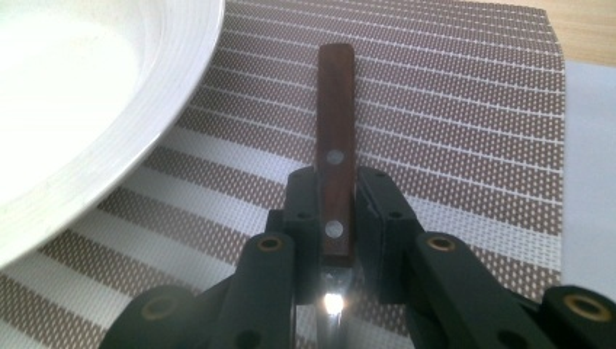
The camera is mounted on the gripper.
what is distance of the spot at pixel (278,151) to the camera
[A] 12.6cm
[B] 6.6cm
[A]
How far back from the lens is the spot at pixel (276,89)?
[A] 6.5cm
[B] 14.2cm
[B]
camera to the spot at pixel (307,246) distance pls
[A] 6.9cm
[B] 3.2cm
[A]
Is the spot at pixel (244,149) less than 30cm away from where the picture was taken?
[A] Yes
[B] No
[A]
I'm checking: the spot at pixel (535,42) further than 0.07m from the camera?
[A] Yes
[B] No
[A]
